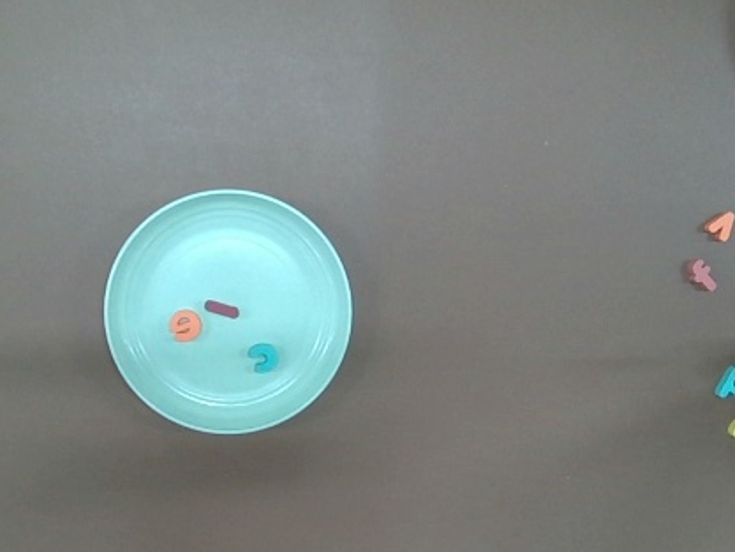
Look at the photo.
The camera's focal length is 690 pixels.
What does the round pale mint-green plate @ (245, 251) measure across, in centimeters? about 19.7 centimeters
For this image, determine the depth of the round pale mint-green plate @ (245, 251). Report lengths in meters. about 0.557 meters
